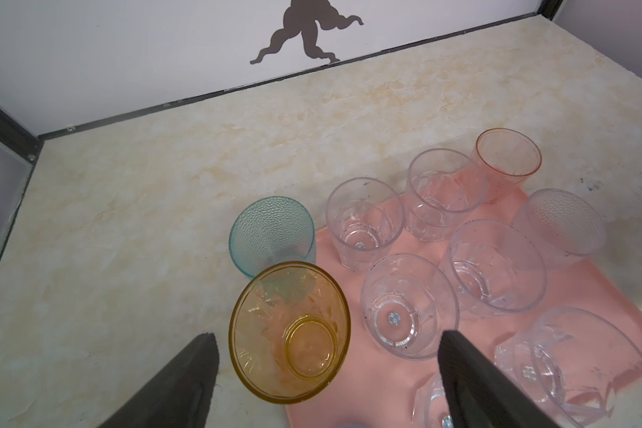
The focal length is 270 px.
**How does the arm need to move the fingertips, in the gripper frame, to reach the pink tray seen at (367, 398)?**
45 mm right; 208 mm down; 96 mm forward

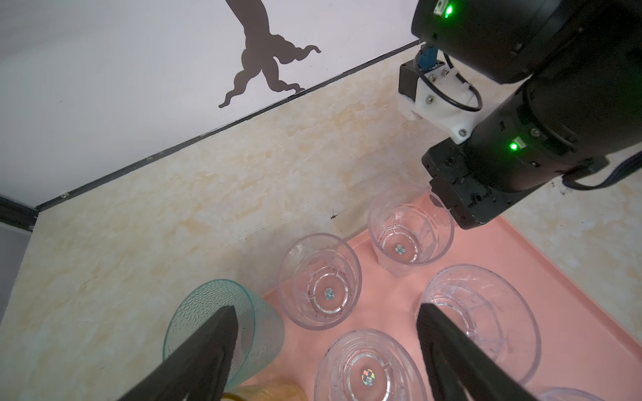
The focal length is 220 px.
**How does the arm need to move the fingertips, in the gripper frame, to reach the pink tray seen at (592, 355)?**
267 mm right; 151 mm down; 66 mm forward

